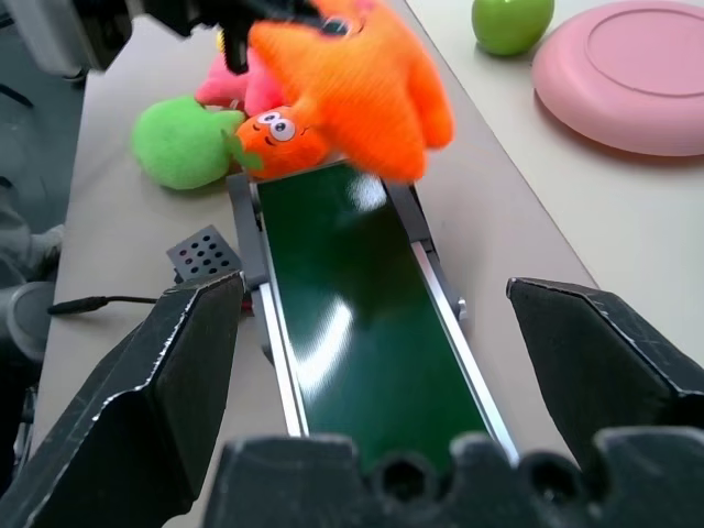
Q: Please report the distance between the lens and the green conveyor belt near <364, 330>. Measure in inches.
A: 8.8 in
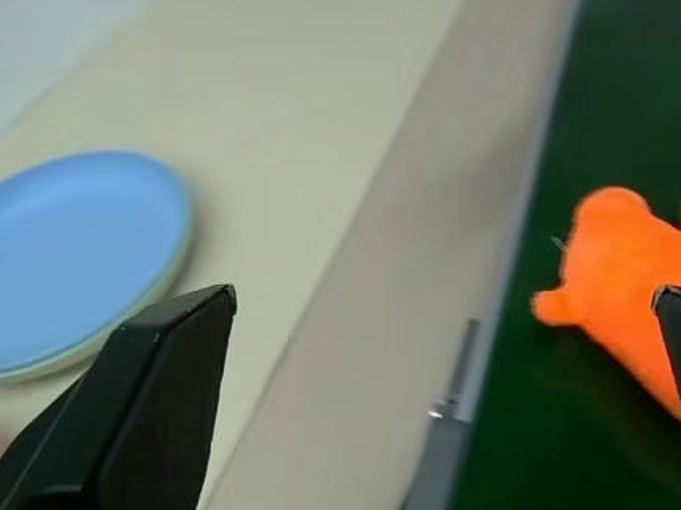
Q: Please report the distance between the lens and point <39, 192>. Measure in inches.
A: 18.4 in
